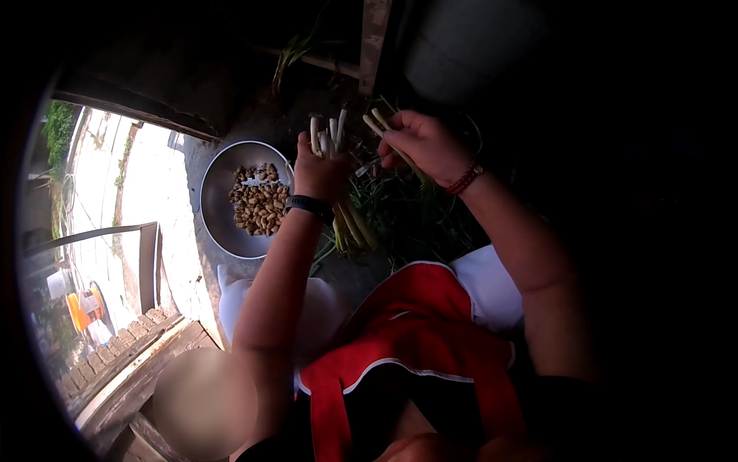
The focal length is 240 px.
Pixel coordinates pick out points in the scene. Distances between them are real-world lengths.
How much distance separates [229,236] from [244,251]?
67mm

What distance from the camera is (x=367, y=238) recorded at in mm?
363

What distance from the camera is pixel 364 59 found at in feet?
1.287

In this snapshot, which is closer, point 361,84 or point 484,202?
point 484,202

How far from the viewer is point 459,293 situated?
1.292 ft

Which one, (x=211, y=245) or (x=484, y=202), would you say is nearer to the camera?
(x=484, y=202)

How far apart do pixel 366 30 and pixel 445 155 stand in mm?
285

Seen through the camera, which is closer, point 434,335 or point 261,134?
point 434,335

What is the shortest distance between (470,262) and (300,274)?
0.975 feet

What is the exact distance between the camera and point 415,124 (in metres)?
0.265

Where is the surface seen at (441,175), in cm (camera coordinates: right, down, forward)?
(6.7, -6.7, 25.8)

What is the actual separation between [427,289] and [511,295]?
16.6 cm

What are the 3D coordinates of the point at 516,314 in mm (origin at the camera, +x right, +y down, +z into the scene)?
(225, 134, 331)

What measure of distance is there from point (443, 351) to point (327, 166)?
0.257 meters

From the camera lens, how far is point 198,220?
595 millimetres

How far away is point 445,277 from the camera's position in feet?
1.375

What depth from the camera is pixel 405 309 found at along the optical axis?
0.434m

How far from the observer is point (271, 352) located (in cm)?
23.7

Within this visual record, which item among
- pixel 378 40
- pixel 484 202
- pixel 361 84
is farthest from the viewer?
pixel 361 84

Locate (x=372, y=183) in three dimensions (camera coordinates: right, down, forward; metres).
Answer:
(-0.026, -0.134, 0.613)

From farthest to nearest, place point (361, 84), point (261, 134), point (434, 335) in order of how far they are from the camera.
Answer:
1. point (261, 134)
2. point (361, 84)
3. point (434, 335)

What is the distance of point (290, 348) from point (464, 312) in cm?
28.6

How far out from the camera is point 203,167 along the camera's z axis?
57.7cm
